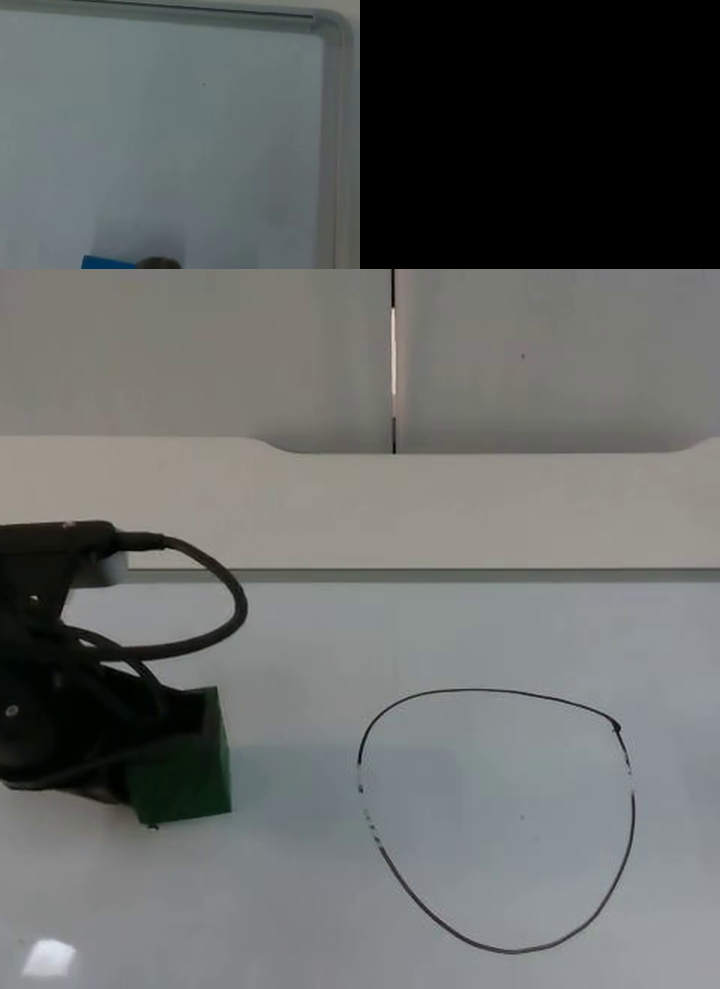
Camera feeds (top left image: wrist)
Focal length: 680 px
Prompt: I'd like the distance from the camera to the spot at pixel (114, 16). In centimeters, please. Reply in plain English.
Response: The camera sees the spot at pixel (114, 16) at a depth of 43.3cm.

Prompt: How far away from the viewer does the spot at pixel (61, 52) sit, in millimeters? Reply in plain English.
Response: The spot at pixel (61, 52) is at a depth of 423mm.

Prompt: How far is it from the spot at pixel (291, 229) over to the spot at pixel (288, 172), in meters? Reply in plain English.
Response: Measured point to point, the spot at pixel (291, 229) and the spot at pixel (288, 172) are 0.033m apart.

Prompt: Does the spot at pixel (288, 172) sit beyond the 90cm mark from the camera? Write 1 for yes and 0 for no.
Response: 0

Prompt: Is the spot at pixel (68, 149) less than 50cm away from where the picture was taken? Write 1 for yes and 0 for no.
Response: 1

